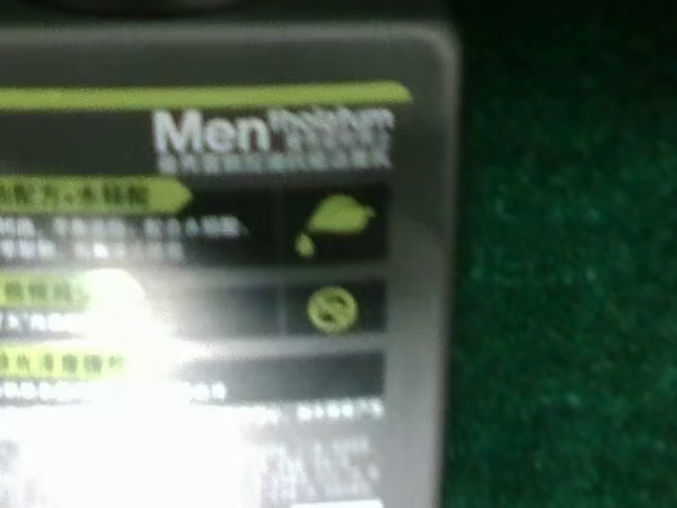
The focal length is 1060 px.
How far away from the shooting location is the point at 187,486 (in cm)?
12.1

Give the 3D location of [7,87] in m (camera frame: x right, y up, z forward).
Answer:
(-0.031, 0.016, 0.098)

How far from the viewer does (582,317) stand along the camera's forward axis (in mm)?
155

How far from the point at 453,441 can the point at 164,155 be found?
0.080 m

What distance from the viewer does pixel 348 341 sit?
11.4 centimetres

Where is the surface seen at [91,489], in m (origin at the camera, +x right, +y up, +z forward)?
(-0.028, -0.027, 0.120)

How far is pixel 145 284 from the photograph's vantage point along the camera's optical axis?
108 millimetres

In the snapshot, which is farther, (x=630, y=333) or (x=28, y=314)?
(x=630, y=333)

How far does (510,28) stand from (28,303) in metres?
0.068

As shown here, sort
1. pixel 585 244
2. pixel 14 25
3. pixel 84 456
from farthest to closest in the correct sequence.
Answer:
1. pixel 585 244
2. pixel 84 456
3. pixel 14 25

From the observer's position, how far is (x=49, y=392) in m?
0.114

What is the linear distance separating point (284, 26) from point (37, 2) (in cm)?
2.5

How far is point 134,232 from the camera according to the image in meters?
0.106

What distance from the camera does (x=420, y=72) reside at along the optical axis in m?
0.102

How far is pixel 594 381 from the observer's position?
0.527 ft

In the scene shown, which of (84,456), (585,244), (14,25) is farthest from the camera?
(585,244)

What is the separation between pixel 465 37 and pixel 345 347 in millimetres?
45

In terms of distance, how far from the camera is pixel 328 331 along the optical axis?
11.3cm

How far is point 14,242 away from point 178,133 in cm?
2.1

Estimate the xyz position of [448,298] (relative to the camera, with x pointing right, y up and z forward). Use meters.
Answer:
(0.012, -0.005, 0.115)

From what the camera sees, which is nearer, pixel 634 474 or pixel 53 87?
pixel 53 87

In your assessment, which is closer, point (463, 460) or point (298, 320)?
point (298, 320)
